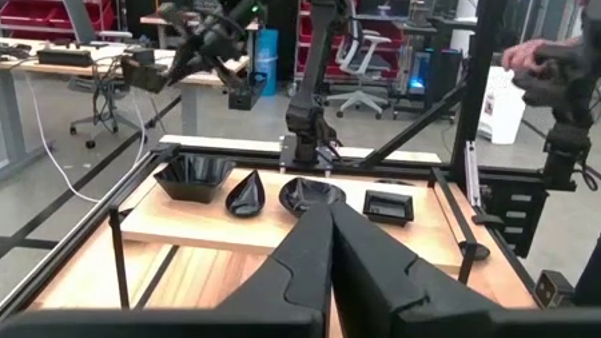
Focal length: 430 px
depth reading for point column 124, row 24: 4.57 m
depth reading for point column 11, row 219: 2.27 m
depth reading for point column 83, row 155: 3.03 m
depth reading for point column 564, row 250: 2.39 m
